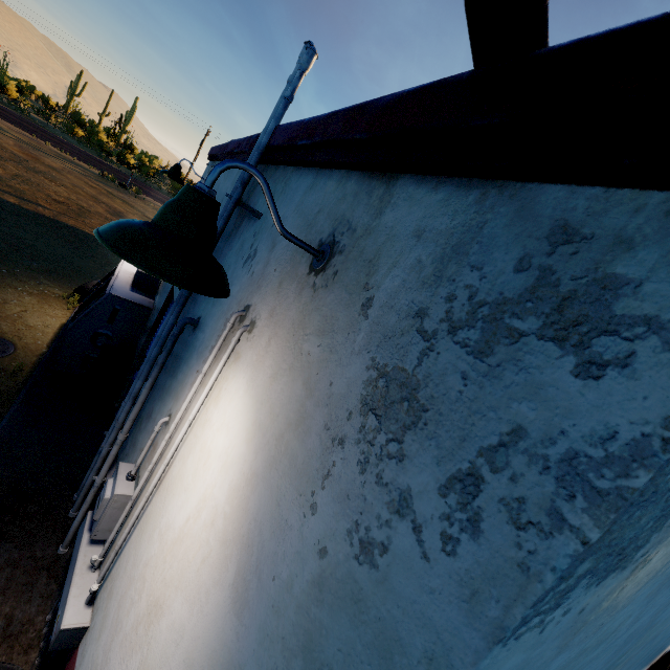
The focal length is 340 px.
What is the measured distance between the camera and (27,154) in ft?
57.9

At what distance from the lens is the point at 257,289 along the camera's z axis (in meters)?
1.90

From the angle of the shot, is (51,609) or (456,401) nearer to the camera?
(456,401)

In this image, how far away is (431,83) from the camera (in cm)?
107

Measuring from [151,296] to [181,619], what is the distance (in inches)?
210

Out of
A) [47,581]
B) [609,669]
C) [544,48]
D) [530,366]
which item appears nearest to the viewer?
[530,366]

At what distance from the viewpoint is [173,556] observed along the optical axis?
1.48m

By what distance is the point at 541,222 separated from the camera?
2.28 ft

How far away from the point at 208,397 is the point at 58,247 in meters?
11.1

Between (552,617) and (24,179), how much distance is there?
19.7m

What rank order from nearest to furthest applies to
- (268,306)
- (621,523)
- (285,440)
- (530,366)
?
(621,523) → (530,366) → (285,440) → (268,306)

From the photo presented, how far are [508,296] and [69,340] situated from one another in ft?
19.9

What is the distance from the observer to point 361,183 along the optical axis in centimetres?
138

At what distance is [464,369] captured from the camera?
710 millimetres

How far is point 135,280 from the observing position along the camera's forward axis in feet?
18.2

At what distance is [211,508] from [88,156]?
36764mm

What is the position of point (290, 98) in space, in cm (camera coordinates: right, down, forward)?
(-35, -186, 263)

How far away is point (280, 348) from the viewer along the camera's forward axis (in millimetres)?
1413

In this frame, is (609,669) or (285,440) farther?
(609,669)

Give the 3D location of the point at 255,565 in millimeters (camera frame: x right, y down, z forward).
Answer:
(-238, 696, 1011)

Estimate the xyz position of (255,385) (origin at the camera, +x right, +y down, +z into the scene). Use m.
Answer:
(-0.34, 0.22, 1.46)

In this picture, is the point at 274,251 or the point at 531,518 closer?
the point at 531,518

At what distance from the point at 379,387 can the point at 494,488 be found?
1.19 feet
